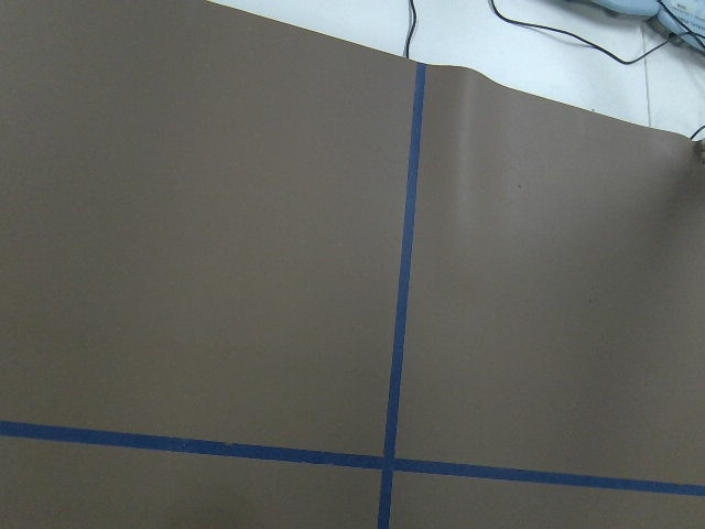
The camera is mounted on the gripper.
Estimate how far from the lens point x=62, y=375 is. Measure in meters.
0.382 meters.

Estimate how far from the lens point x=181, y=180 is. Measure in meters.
0.442 meters.

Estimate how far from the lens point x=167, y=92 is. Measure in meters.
0.458 meters.

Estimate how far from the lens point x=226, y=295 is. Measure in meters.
0.428 meters.

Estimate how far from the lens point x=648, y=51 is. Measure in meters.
0.802 meters.

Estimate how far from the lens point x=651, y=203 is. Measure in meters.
0.581 meters.

